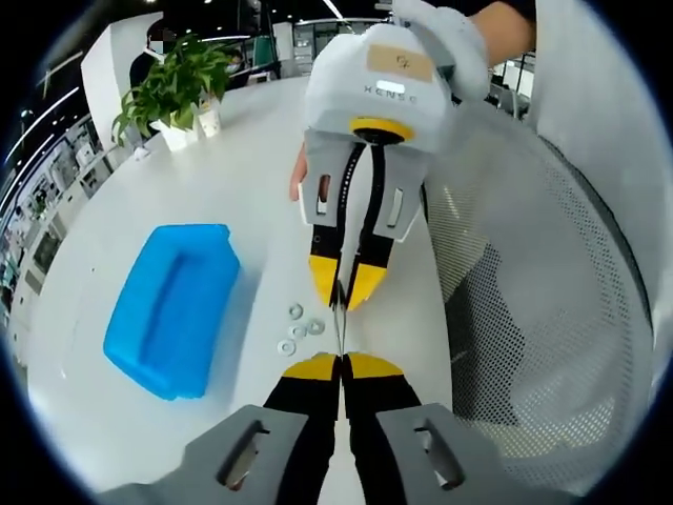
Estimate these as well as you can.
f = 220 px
range to the tweezers located at (339, 331) ... 18.2 cm
line length the tweezers located at (339, 331) to the point at (382, 132) ... 15.6 cm
the point at (210, 177) vs the point at (285, 135) farther ... the point at (285, 135)
direct distance the point at (509, 226)–the point at (351, 241) ... 17.5 cm
